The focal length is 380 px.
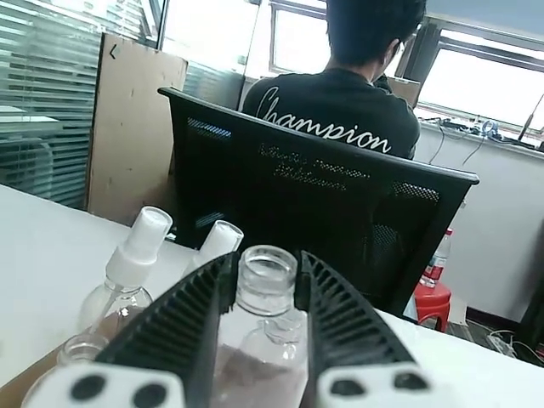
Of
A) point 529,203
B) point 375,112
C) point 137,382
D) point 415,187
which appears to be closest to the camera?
point 137,382

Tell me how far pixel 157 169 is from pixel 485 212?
5.176 ft

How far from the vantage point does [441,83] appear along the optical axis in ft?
6.685

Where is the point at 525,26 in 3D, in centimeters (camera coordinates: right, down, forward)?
(117.8, -84.6, 181.8)

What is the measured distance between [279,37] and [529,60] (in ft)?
4.310

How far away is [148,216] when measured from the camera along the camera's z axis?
0.207 m

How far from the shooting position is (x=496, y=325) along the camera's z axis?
2.027 m

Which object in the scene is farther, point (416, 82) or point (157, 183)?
point (416, 82)

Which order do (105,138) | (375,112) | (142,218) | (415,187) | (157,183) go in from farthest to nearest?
(157,183), (105,138), (375,112), (415,187), (142,218)

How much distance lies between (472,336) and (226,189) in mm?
1749

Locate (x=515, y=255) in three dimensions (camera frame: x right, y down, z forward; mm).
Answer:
(1196, 257, 1939)

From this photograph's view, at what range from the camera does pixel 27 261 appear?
0.388m

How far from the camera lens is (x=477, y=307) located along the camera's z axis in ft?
6.733

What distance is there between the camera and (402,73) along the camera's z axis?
6.608 ft

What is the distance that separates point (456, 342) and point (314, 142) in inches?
11.27

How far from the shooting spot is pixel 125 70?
44.29 inches

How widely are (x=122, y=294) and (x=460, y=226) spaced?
6.665 feet

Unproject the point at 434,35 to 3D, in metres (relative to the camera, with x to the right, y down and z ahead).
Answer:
(0.787, -0.850, 1.935)

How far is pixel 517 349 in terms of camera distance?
1816mm

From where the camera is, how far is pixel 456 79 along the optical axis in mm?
2013

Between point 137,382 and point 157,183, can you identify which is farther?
point 157,183

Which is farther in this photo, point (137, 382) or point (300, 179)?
point (300, 179)

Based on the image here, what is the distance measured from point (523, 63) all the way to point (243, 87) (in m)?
1.454
